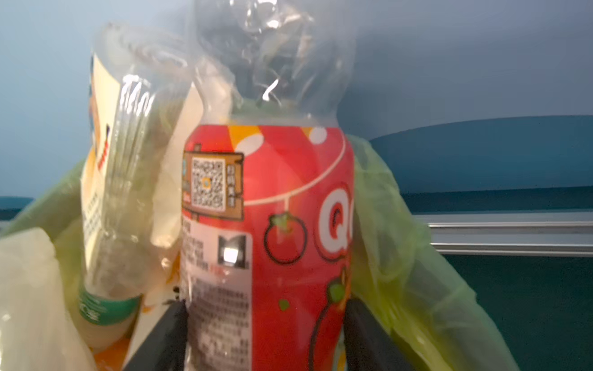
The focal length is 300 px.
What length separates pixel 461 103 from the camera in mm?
240

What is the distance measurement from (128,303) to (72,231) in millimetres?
59

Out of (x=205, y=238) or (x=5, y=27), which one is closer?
(x=205, y=238)

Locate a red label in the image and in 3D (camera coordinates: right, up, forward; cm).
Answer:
[275,223], at (-0.5, -0.8, 7.6)

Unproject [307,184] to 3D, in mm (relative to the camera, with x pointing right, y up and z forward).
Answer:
(2, 1, 77)

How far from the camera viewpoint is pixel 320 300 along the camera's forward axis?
8.4 centimetres

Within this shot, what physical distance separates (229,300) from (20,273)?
14.9 cm

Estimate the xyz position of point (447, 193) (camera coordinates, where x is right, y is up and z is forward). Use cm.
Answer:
(16.7, -0.5, 36.7)

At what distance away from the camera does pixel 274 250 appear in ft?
0.254

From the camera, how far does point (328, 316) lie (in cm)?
8.6

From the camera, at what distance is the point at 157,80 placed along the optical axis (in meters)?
0.106

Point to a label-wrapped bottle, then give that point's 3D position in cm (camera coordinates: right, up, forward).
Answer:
(127, 176), at (-7.3, 0.4, 12.3)

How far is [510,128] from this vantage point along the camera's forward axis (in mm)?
264

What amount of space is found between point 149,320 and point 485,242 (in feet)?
0.976

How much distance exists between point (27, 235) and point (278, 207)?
17.1 cm

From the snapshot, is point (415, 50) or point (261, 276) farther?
point (415, 50)

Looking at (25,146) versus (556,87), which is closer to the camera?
(556,87)

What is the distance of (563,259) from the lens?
0.373 metres

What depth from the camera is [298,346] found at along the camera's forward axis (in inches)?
3.28
